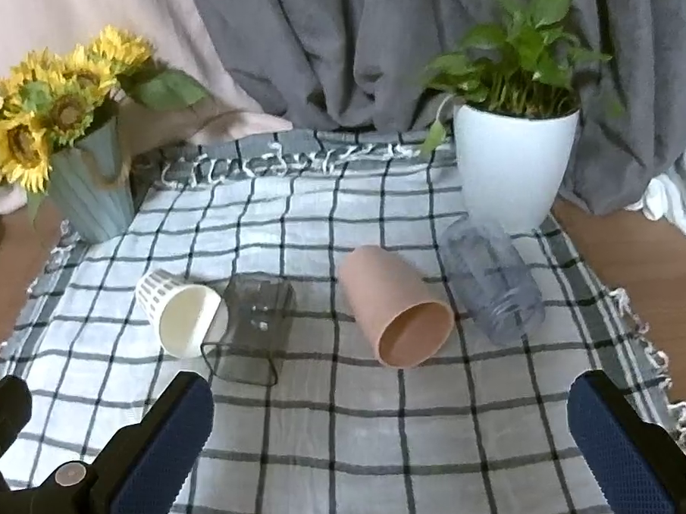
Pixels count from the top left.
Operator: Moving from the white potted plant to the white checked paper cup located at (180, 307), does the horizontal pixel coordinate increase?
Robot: No
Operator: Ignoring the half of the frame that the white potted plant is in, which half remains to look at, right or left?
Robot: Left
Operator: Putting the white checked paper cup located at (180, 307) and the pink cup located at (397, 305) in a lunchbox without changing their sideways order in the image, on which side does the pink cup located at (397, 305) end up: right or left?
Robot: Right
